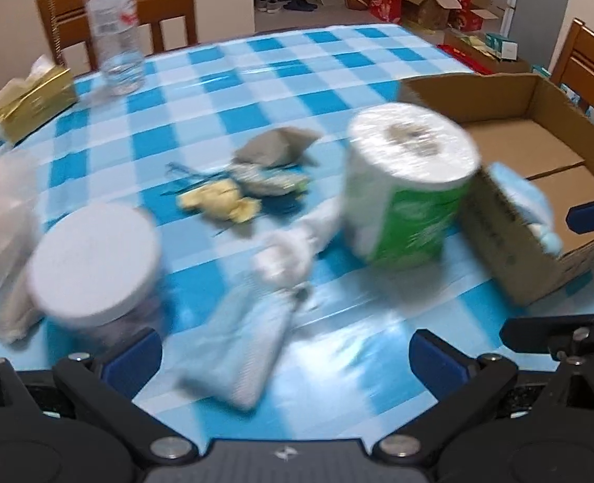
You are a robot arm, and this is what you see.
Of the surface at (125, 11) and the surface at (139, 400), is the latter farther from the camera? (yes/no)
No

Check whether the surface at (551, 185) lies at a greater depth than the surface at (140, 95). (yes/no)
No

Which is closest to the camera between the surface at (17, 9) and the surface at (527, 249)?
surface at (527, 249)

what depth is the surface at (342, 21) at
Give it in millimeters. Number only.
2900

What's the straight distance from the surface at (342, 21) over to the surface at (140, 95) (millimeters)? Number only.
2962

